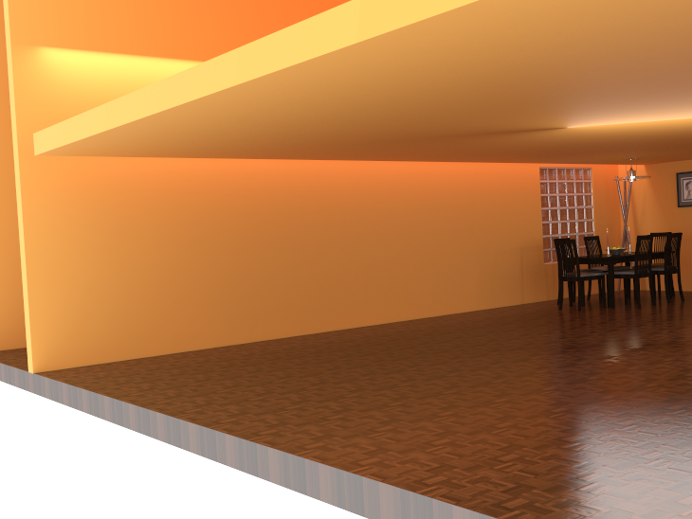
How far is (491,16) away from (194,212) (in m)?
5.23

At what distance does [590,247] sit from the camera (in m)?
11.2

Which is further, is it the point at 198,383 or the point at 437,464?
the point at 198,383

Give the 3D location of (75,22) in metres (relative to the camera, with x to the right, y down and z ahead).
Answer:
(-2.26, -1.99, 7.16)

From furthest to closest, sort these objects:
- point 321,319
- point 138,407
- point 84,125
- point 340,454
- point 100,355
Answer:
point 321,319
point 100,355
point 84,125
point 138,407
point 340,454

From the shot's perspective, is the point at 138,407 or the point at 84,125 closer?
the point at 138,407

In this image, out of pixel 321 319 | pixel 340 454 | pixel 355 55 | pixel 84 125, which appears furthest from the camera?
pixel 321 319

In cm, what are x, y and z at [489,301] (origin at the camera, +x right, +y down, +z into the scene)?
(173, 51, 1005)

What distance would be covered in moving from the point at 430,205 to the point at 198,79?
5478 mm

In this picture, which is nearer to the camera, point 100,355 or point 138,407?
point 138,407

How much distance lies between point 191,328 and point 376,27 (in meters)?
5.08

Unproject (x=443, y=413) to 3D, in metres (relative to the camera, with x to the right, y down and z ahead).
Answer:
(0.52, 0.82, 4.45)

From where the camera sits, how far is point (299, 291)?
27.7 feet

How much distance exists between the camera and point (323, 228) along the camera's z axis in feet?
28.3

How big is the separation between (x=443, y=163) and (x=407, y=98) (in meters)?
5.06

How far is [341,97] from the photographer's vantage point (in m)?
4.49

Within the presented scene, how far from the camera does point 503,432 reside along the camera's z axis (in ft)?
13.0

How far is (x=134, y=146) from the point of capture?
6253mm

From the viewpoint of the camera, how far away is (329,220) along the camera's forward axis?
28.5ft

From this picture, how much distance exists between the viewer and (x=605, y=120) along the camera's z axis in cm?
609

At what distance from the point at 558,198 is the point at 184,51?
5381 millimetres

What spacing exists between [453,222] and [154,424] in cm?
544

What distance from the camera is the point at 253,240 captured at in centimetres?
814
